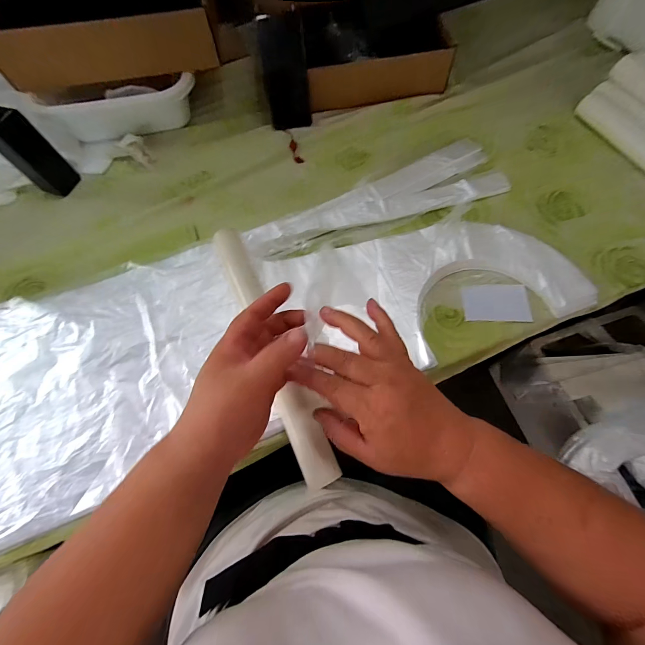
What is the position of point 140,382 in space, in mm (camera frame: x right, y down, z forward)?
(-241, 78, 408)

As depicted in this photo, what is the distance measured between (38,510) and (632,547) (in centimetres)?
56.1

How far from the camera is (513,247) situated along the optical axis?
0.442m

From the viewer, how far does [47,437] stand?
1.271 ft

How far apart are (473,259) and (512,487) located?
314 mm

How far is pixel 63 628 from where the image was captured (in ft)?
0.670

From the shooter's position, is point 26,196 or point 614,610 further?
point 26,196

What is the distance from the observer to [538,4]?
0.600 meters

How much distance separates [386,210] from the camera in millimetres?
490

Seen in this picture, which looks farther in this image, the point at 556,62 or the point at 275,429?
the point at 556,62

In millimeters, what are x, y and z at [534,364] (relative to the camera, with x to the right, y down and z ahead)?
(559, 109, 787)

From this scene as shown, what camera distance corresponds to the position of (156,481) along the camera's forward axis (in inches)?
8.53

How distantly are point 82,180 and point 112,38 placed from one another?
9.41 inches

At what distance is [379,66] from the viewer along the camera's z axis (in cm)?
54.5

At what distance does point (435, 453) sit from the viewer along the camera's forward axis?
0.767ft

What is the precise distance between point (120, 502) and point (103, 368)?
26.0 cm

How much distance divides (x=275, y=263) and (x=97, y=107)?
0.464 m

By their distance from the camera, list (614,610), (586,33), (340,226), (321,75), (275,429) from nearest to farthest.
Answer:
1. (614,610)
2. (275,429)
3. (340,226)
4. (321,75)
5. (586,33)

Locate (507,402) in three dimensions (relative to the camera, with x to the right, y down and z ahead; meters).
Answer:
(0.587, 0.251, 0.951)

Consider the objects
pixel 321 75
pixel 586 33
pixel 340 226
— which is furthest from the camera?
pixel 586 33

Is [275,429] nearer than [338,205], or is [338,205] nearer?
[275,429]

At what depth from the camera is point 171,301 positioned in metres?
0.447

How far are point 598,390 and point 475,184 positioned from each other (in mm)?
641
